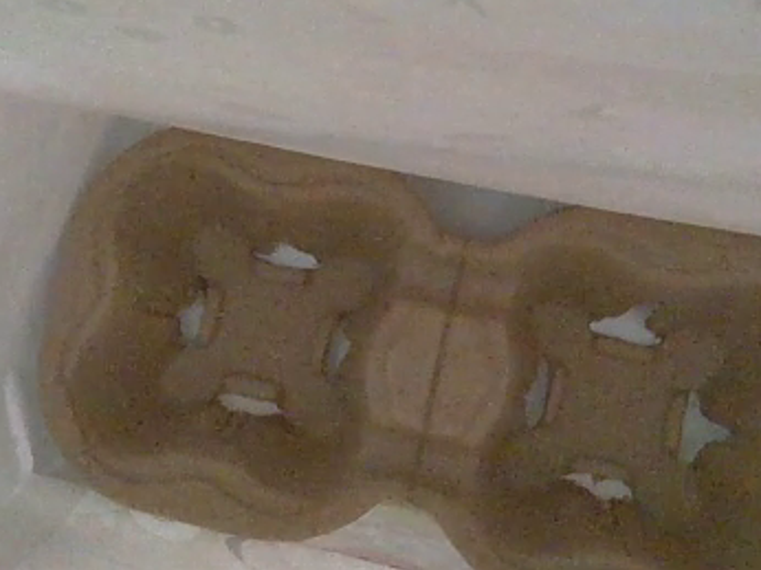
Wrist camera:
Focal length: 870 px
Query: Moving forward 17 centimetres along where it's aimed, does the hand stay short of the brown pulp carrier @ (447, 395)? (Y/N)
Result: N
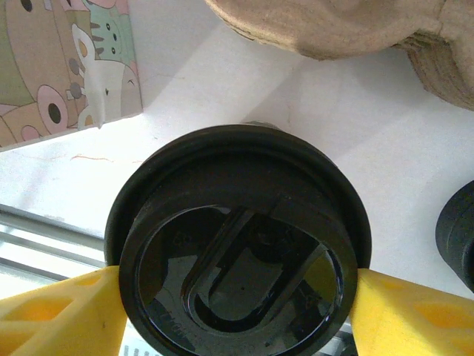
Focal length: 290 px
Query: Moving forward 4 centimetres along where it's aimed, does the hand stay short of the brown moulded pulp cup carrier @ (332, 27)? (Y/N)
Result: Y
